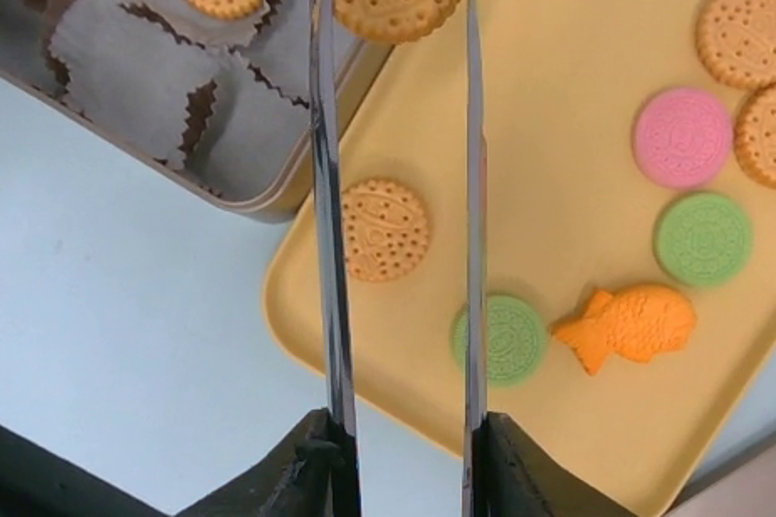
To drag the fish-shaped orange cookie @ (640, 321) away from the centre of the photo, which way should it be pulled, right or left?
Options: right | left
=> right
If you slide a card upward over the picture from the bottom, which of the round orange cookie @ (753, 26) or the green cookie @ (704, 232) disappears later?
Options: the round orange cookie | the green cookie
=> the round orange cookie
